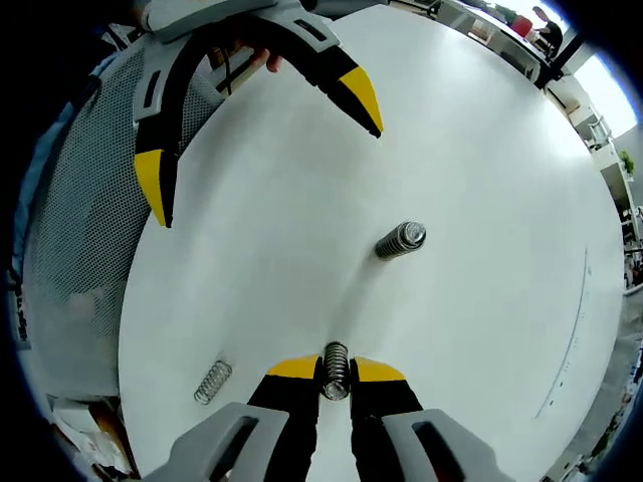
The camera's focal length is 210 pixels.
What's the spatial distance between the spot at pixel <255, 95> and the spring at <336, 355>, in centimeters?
26.1 cm

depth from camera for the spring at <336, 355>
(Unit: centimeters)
12.0 cm

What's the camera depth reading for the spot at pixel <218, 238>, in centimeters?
15.9 cm

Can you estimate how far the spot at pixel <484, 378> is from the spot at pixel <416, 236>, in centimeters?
18.0 cm

